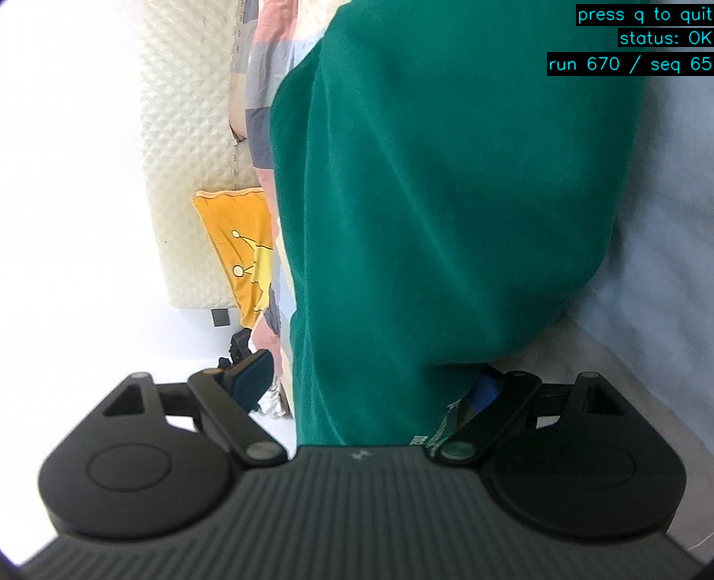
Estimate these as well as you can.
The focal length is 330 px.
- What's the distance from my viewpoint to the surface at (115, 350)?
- Approx. 1.43 meters.
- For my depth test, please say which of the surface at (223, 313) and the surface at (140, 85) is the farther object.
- The surface at (223, 313).
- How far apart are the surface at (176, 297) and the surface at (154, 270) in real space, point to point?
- Approx. 0.16 meters.
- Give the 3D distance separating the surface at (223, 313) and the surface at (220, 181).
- Approx. 0.75 meters.
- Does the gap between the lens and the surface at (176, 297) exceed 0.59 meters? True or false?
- True.
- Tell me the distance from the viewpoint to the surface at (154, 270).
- Approx. 1.28 meters.
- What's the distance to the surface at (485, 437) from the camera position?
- Approx. 0.06 meters.
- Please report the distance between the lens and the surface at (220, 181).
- Approx. 1.09 meters.
